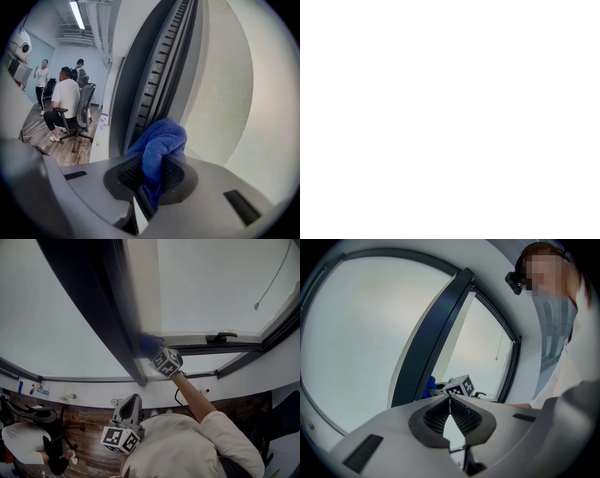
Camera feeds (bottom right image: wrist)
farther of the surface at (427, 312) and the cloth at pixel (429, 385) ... The cloth at pixel (429, 385)
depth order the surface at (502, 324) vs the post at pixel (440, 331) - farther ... The surface at (502, 324)
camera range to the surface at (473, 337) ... 44.6 centimeters
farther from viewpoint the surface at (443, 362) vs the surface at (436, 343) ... The surface at (443, 362)
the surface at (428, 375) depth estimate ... 27.2 centimeters
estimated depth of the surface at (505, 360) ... 65.2 centimeters
